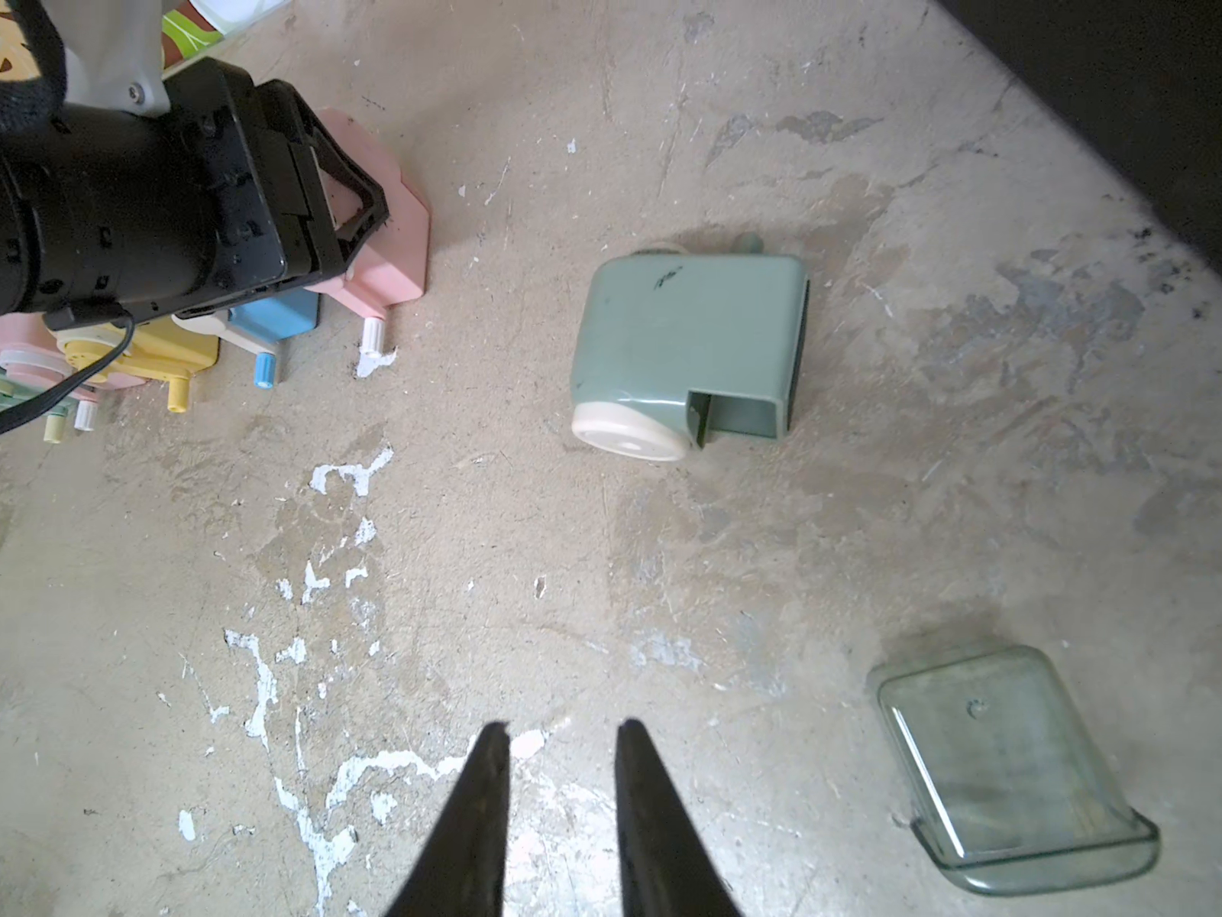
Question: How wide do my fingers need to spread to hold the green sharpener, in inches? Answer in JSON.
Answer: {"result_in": 3}

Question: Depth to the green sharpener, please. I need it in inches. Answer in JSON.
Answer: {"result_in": 7}

